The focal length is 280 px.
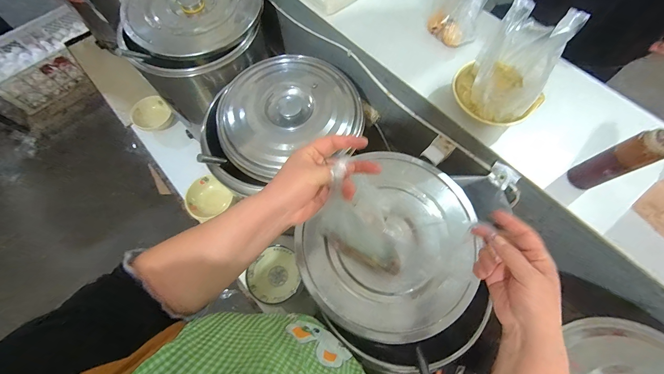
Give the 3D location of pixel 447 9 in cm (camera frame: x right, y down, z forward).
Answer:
(25.9, -39.6, 62.2)

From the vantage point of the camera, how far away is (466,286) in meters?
0.531

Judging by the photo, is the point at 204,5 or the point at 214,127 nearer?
the point at 214,127

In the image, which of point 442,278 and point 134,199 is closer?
point 442,278

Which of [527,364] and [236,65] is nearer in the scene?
[527,364]

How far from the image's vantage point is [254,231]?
33.8 cm

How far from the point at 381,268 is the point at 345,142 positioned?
0.260m

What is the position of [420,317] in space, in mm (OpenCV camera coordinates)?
(165, 244, 521)

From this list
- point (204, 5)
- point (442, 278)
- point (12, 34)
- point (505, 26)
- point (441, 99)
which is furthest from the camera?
point (12, 34)

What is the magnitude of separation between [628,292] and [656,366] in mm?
134

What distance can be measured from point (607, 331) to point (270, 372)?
56.6 cm

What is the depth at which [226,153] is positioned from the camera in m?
0.653

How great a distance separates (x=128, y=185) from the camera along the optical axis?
5.342 ft

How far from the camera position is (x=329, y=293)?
535 mm

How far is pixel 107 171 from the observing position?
156.0 cm

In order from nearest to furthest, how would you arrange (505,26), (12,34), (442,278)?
(505,26)
(442,278)
(12,34)

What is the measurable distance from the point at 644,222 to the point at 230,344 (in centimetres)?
71.9

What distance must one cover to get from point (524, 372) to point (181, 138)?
135.2cm

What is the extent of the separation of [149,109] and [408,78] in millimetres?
1068

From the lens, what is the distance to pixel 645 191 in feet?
1.747

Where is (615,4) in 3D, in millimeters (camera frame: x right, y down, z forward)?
(656, -421, 645)

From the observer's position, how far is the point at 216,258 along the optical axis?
0.328 m

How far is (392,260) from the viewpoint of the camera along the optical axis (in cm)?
47.9
